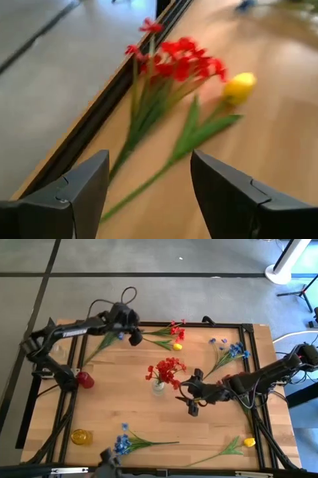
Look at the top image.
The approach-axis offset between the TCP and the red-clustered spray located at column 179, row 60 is 21 centimeters.
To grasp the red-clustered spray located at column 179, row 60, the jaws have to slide right.
